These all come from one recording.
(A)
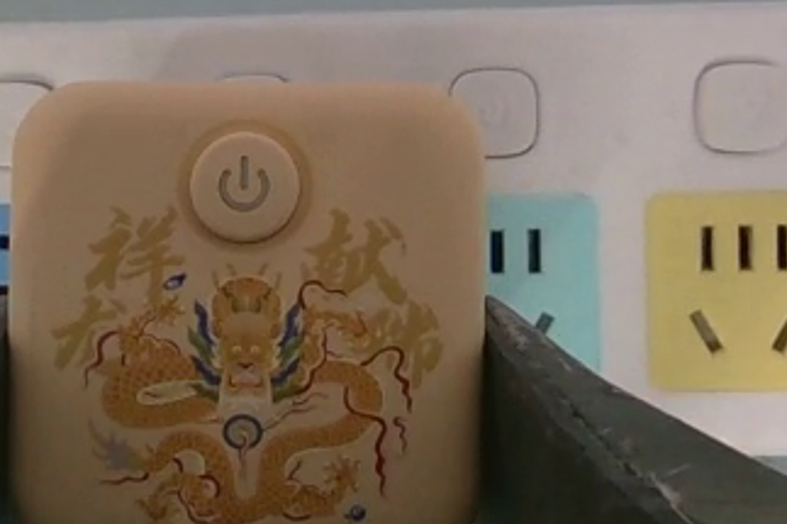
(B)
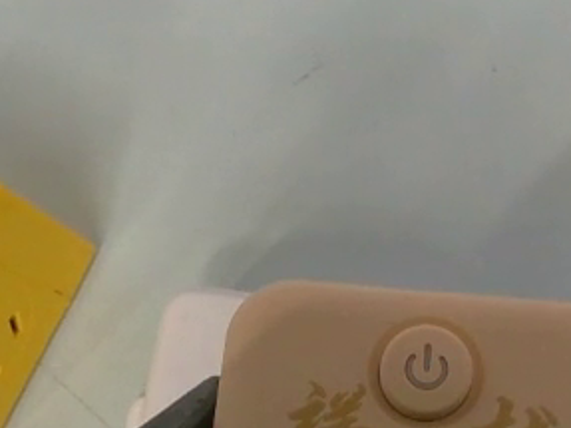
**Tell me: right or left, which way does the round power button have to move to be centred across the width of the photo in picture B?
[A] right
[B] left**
B

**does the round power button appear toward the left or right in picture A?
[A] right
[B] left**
B

